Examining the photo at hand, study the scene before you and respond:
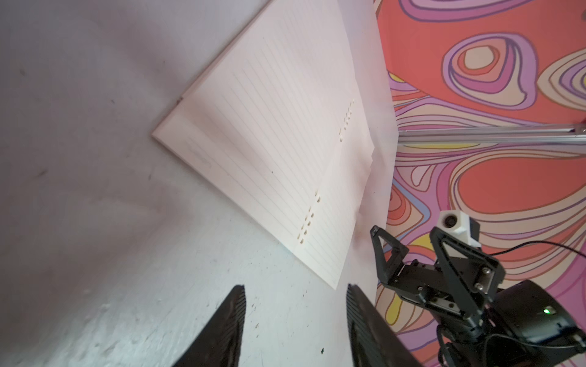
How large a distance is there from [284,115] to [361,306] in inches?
5.63

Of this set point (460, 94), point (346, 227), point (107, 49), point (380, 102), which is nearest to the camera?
point (107, 49)

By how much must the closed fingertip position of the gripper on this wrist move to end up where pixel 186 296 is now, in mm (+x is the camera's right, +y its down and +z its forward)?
(-63, 12, 23)

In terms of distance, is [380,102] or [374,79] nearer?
[374,79]

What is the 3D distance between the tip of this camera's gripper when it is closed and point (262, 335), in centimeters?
11.4

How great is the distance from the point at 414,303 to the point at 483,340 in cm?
8.2

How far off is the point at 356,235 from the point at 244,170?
0.29 m

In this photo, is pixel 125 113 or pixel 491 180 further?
pixel 491 180

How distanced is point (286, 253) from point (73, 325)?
0.14 m

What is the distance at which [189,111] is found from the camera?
0.363ft

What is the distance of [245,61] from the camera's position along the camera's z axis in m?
0.14

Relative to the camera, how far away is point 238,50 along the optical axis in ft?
0.44

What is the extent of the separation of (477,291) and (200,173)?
283 millimetres

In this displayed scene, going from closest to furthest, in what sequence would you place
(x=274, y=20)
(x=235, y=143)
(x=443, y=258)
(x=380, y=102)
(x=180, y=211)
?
(x=180, y=211), (x=235, y=143), (x=274, y=20), (x=443, y=258), (x=380, y=102)

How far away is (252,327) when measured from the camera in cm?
16.7

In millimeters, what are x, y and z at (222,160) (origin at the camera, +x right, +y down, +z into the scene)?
(-46, -12, 130)

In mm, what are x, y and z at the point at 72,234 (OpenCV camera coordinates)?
(-86, 19, 79)

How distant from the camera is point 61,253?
0.253ft

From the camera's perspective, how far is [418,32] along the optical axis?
1.410ft

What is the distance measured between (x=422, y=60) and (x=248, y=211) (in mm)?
552

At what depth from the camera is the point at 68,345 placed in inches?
3.16

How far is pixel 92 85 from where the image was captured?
8.0 centimetres

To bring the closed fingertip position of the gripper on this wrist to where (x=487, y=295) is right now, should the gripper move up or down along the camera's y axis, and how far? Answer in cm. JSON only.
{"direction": "down", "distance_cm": 5.9}

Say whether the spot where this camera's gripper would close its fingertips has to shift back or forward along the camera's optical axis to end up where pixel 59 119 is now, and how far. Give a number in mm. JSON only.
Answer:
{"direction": "back", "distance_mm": 21}

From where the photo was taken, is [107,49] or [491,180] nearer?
[107,49]

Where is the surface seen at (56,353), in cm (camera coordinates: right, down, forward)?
(-9.1, 6.1, 7.8)

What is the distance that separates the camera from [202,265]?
12.5 cm
